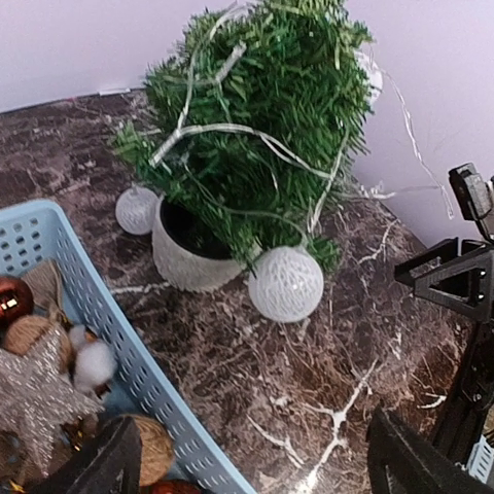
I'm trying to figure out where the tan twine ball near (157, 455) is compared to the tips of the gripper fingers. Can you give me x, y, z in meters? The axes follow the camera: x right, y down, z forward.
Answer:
-0.061, 0.082, 0.108
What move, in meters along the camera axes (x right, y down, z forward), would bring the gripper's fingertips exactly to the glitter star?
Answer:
-0.140, 0.043, 0.092
